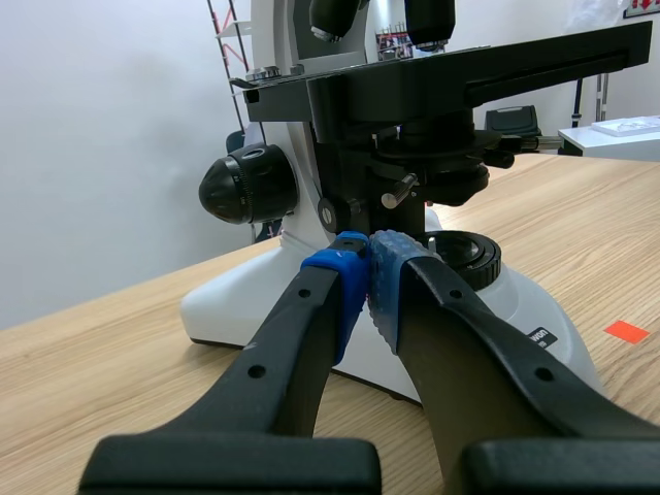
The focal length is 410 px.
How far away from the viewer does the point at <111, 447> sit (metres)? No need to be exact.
around 0.04 m
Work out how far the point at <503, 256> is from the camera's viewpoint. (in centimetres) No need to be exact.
around 39 cm
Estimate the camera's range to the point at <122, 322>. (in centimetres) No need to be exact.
around 39 cm
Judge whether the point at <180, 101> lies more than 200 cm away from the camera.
no
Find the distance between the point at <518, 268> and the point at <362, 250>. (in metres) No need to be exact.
around 0.29 m
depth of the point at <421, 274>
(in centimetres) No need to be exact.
around 10 cm
